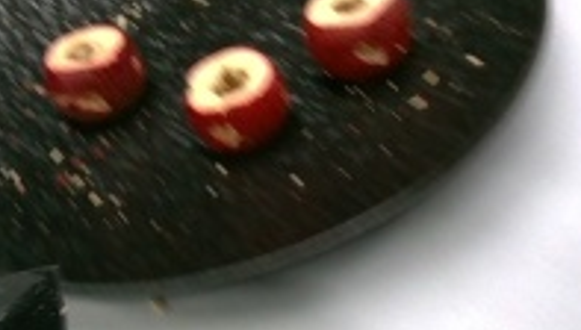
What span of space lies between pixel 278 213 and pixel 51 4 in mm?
153

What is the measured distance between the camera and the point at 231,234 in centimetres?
15.5

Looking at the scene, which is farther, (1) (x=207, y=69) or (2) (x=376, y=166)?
(1) (x=207, y=69)

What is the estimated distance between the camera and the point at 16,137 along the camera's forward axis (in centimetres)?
21.1

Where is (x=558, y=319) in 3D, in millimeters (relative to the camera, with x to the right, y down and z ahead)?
(61, 35, 142)

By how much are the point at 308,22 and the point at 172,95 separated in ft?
0.174

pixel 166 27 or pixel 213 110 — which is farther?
pixel 166 27

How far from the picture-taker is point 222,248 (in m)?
0.151

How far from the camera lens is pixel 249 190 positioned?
0.563ft

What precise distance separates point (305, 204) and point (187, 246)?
1.20 inches

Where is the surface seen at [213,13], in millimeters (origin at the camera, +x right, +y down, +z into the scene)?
(-28, -54, 239)

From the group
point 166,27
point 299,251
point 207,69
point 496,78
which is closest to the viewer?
point 299,251

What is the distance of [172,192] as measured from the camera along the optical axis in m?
0.179

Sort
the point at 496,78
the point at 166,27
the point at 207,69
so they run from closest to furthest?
the point at 496,78 < the point at 207,69 < the point at 166,27

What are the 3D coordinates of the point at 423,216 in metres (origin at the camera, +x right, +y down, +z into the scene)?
(0.036, 0.014, 0.170)

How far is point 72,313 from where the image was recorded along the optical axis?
0.174m

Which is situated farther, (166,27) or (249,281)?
(166,27)

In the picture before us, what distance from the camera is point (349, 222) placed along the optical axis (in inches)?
5.67

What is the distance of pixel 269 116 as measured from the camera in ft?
0.591

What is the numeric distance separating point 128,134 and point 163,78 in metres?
0.027

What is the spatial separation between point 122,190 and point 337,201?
67 millimetres

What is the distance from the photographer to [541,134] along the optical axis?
0.181 meters

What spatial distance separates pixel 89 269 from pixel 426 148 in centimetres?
8.7
